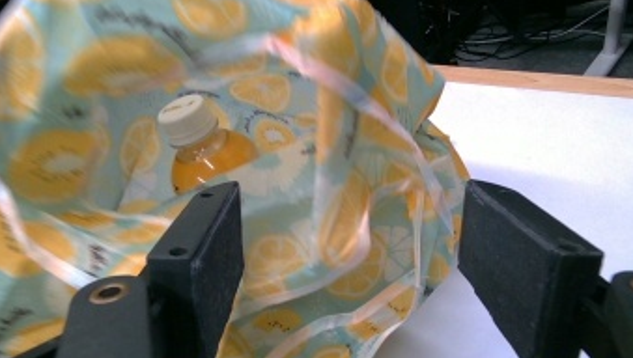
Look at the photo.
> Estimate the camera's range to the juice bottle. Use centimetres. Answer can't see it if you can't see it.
about 24.2 cm
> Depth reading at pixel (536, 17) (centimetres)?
about 184.9 cm
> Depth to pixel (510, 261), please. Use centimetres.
about 7.9 cm
